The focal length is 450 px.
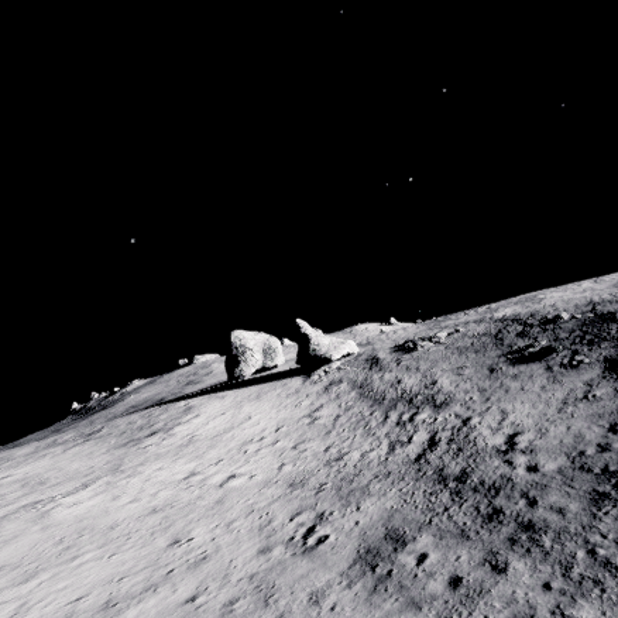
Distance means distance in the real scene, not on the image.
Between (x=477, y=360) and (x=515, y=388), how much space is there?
8676 millimetres

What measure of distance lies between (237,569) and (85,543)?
8836mm

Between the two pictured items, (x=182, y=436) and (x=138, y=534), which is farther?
(x=182, y=436)

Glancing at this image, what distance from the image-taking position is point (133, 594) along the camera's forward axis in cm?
1407

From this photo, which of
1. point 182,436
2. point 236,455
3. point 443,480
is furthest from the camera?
point 182,436

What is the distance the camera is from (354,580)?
38.1 ft

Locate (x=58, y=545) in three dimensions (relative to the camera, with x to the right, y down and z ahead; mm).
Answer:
(-10390, 9983, 19929)

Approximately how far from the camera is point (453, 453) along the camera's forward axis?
20.6 metres

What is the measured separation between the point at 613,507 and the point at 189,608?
1147 centimetres

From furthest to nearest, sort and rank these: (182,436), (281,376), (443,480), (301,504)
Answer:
(281,376) → (182,436) → (301,504) → (443,480)

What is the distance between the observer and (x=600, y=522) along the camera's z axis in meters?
10.4

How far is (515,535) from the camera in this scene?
11254 millimetres

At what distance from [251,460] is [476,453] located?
13913mm

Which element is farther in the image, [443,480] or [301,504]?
[301,504]

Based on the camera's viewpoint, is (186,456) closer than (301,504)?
No

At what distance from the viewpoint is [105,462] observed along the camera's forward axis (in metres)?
32.9

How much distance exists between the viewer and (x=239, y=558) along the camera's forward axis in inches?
602

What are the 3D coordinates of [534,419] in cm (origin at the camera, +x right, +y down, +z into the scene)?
(1113, 554, 2131)

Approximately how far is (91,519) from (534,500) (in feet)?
65.4

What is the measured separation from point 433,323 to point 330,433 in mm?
35043

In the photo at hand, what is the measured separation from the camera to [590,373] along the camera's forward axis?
24.8 m

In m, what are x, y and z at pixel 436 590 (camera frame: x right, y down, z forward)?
(2.87, 6.30, 9.81)

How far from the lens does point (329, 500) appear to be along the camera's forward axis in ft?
62.6
